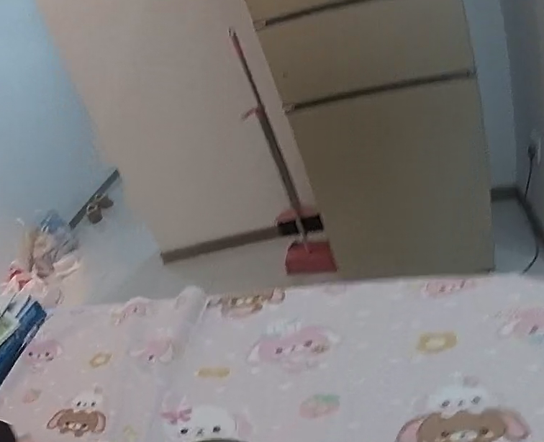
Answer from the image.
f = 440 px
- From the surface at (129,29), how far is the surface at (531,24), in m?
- That's roughly 1.398 m.
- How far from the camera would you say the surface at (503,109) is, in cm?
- The camera is 152.2 cm from the surface at (503,109).
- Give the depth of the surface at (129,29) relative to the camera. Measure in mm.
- It's 1569 mm away.
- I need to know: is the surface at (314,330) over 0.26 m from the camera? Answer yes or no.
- Yes.
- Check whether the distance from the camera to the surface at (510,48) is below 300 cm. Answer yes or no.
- Yes.
